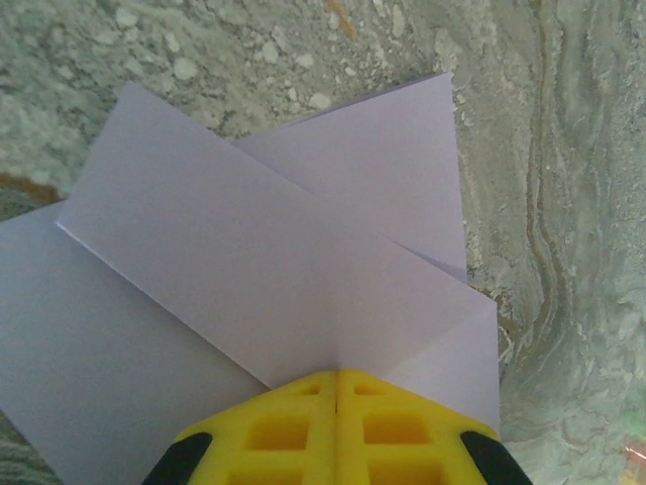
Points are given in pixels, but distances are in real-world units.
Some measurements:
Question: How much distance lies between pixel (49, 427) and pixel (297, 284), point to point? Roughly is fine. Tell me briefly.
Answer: The 3D distance between pixel (49, 427) and pixel (297, 284) comes to 2 inches.

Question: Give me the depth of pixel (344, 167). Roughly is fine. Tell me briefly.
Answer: Pixel (344, 167) lies at roughly 3 inches from the camera.

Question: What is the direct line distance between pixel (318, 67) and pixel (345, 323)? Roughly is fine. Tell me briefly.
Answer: Between pixel (318, 67) and pixel (345, 323), the distance is 2 inches.

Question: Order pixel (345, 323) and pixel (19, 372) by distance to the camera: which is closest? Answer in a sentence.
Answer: Between pixel (345, 323) and pixel (19, 372), the one that comes first in depth is pixel (19, 372).

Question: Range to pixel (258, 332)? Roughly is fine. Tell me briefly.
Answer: Pixel (258, 332) appears at a camera distance of 3 inches.

